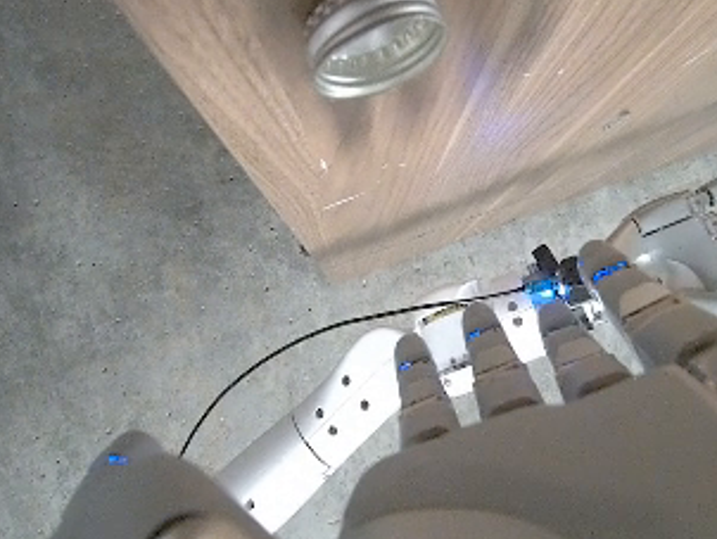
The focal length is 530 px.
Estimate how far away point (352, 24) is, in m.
0.128
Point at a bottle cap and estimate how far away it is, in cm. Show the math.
Position in the image: (373, 34)
Edges: (309, 58), (437, 7)
Apparent size = sqrt((437 - 309)^2 + (58 - 7)^2) = 138 px
Actual size: about 3.4 cm
Depth = focal length * actual size / apparent size = 530 * 3.4 / 138 = 13.1 cm
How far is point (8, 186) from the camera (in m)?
0.856
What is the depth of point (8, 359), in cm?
84.3
